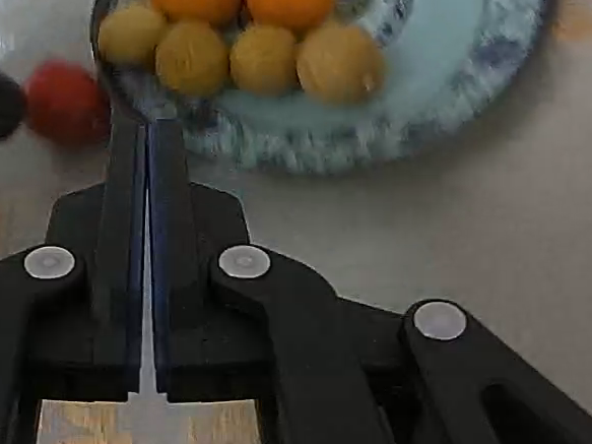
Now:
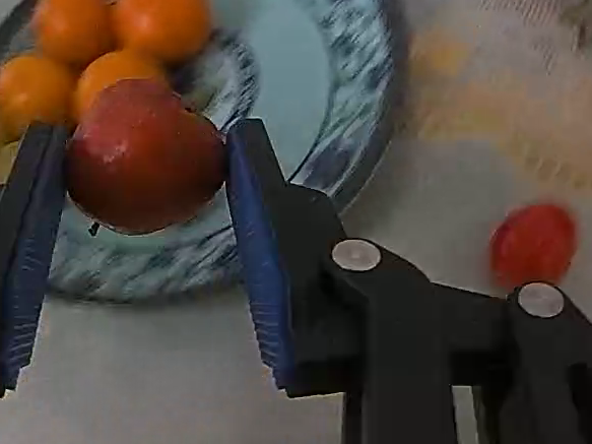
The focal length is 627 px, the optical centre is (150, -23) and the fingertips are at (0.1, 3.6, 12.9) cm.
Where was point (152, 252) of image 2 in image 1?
[334, 130]
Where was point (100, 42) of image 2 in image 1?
out of view
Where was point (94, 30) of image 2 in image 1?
out of view
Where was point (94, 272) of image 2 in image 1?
[277, 152]
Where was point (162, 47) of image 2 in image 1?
out of view
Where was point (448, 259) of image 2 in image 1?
out of view
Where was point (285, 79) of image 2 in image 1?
out of view
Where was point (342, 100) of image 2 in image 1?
[499, 1]
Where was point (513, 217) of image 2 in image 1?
out of view
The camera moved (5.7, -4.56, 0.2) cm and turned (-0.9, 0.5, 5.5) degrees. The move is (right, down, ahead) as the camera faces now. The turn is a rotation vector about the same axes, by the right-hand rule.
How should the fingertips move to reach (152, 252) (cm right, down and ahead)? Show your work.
Same point in image 1: (334, 130)
Lens distortion: significant, but it mostly cancels in the depth
Corrected for the turn = (334, 130) rotated by (0.9, -0.5, -5.5) degrees = (341, 101)
Disparity in x = 341 − 152 = 189 px
Pixels from centre = 341 − 150 = 191 px
Depth = (focal length × move right − pixels from centre × move ahead) / disparity = (627 × 5.7 − 191 × 0.2) / 189 = (3573.9 − 38.2) / 189 = 3535.7 / 189 = 18.7 cm
Right of the camera ≈ 0.1 cm
Down from the camera ≈ 8.8 cm
Offset = (right, down, depth) − fingertips = (0.1, 8.8, 18.7) − (0.1, 3.6, 12.9) = (0.0, 5.2, 5.8) cm
Would the fingertips close on that exact spot? no
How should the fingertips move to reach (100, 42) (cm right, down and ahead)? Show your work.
Same point in image 1: out of view, so can't triangulate
Estimated depth ≈ 23.4 cm
Right of the camera = (x − centre x) × depth / focal length = (100 − 150) × 23.4 / 627 = -1.9 cm
Down from the camera = (y − centre y) × depth / focal length = (42 − (-23)) × 23.4 / 627 = 2.4 cm
Offset = (right, down, depth) − fingertips = (-1.9, 2.4, 23.4) − (0.1, 3.6, 12.9) = (-2.0, -1.2, 10.5) cm
Would the fingertips close on that exact spot? no
